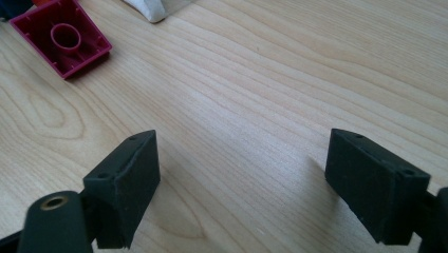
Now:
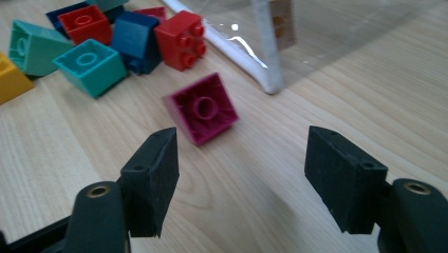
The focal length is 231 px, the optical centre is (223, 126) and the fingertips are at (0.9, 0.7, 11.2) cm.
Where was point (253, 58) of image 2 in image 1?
out of view
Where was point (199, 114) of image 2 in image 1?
[58, 43]
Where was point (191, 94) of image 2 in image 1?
[44, 21]
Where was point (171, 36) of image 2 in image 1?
out of view
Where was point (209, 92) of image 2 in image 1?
[67, 18]
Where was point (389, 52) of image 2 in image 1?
out of view
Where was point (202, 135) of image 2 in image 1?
[70, 68]
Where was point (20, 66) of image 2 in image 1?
out of view
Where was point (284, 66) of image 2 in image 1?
out of view
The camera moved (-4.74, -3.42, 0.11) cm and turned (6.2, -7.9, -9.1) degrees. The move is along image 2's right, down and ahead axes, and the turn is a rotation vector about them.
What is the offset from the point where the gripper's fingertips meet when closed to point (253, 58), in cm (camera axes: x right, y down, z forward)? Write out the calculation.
In image 1: out of view, so can't triangulate
Depth ~ 17.5 cm
Right of the camera = (x - centre x) * depth / focal length = (253 - 223) * 17.5 / 231 = 2.3 cm
Down from the camera = (y - centre y) * depth / focal length = (58 - 126) * 17.5 / 231 = -5.2 cm
From the fingertips = (right, down, depth) - fingertips = (2.3, -5.2, 17.5) - (0.9, 0.7, 11.2) = (1.4, -5.9, 6.3) cm
Is that point where the fingertips would close? no
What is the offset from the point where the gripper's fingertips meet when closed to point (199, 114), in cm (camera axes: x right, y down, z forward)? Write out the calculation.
In image 1: (58, 43)
Lens distortion: small
With the camera's turn undone = (58, 43) rotated by (-6.2, 7.9, 9.1) degrees = (118, 56)
Shift in x = 118 - 199 = -81 px
Pixels from centre = 118 - 223 = -105 px
Depth = (focal length * move right - pixels from centre * move ahead) / shift = (231 * (-4.74) - (-105) * 0.11) / (-81) = (-1094.94 - (-11.55)) / (-81) = -1083.39 / (-81) = 13.4 cm
Right of the camera = (x - centre x) * depth / focal length = (199 - 223) * 13.4 / 231 = -1.4 cm
Down from the camera = (y - centre y) * depth / focal length = (114 - 126) * 13.4 / 231 = -0.7 cm
From the fingertips = (right, down, depth) - fingertips = (-1.4, -0.7, 13.4) - (0.9, 0.7, 11.2) = (-2.3, -1.4, 2.2) cm
Is that point where the fingertips would close? no
